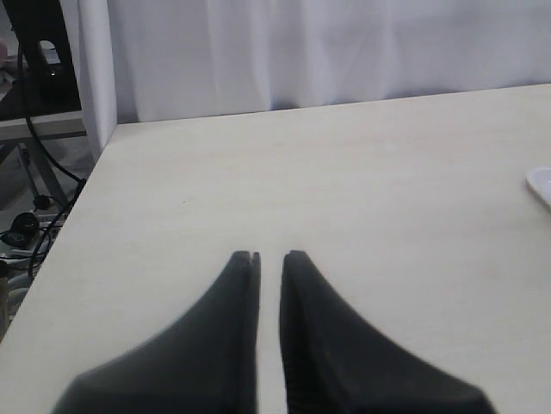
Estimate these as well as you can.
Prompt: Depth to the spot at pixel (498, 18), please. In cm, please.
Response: 63.8 cm

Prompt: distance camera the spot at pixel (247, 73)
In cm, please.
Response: 62.7 cm

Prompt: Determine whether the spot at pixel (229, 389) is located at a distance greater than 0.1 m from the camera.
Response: nope

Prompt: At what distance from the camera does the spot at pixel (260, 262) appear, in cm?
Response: 38.8 cm

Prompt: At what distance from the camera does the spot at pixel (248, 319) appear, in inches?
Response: 3.4 in

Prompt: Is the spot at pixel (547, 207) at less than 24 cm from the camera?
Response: nope

